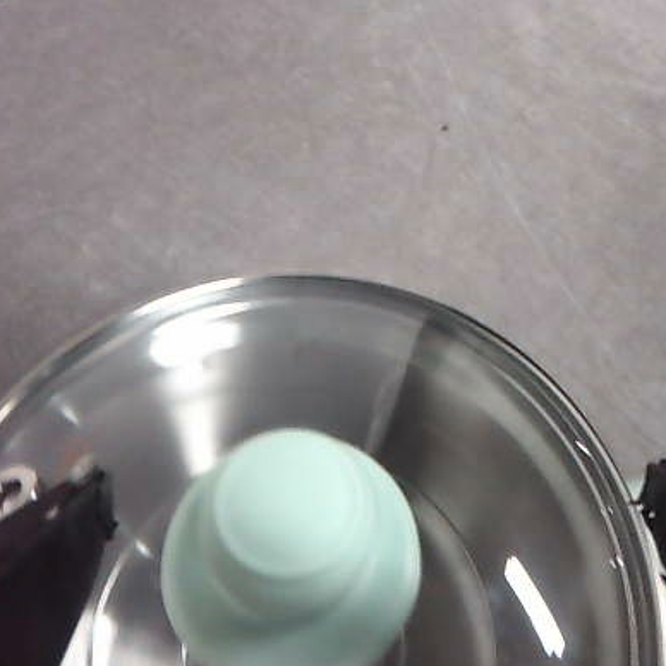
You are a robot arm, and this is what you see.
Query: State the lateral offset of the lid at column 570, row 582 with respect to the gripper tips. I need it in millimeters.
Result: right: 43
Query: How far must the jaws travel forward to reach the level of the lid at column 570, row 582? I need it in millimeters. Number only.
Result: 41
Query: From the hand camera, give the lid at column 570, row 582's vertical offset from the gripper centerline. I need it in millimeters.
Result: down: 53
